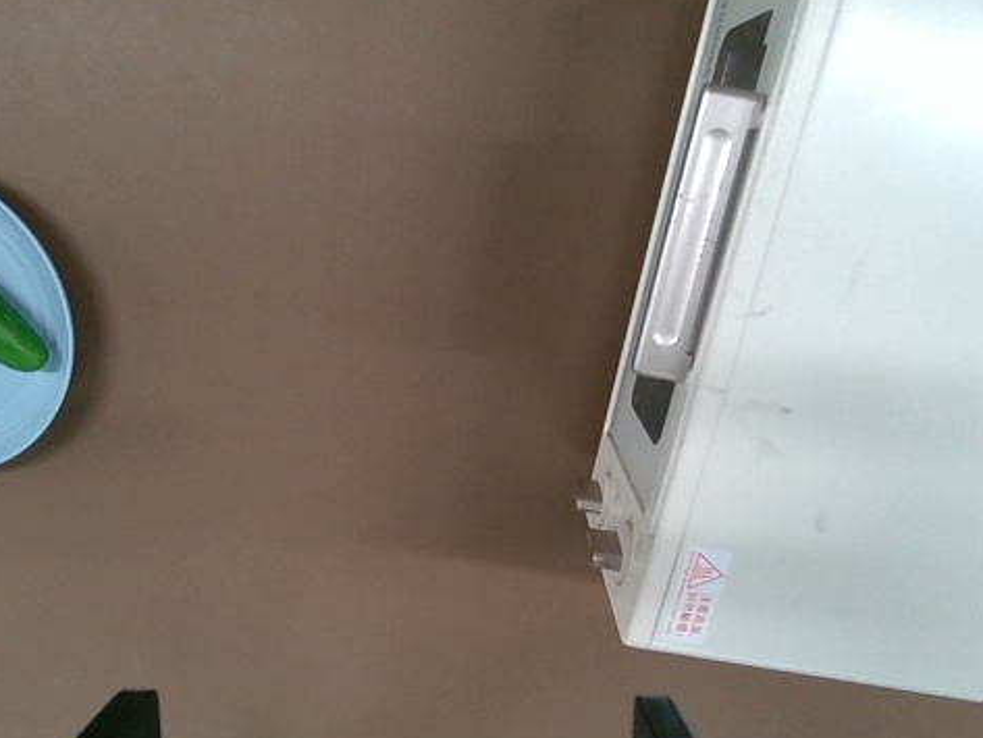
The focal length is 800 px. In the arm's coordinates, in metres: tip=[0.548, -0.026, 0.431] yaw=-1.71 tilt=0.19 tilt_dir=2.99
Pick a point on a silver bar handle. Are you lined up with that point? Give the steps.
Silver bar handle: pixel (701, 231)
Where the gripper would land: (451, 306)
Gap right in the picture ≈ 0.118 m
Gap up in the picture ≈ 0.066 m
Picture right, in the arm's axes = (cos(yaw), sin(yaw)) = (cos(-1.71), sin(-1.71)) = (-0.139, -0.990)
Picture up, in the arm's axes = (-sin(yaw), cos(yaw)) = (0.990, -0.139)
Move = gap right * picture right + gap up * picture up = 0.118 * (-0.139, -0.990) + 0.066 * (0.990, -0.139) = (0.049, -0.126) m
Target = tip + move = (0.548, -0.026) + (0.049, -0.126) = (0.597, -0.152) m
Distance to move = sqrt(0.049^2 + (-0.126)^2) = 0.135 m
Lined up (within 0.02 m)? 0.135 >= 0.02, so no
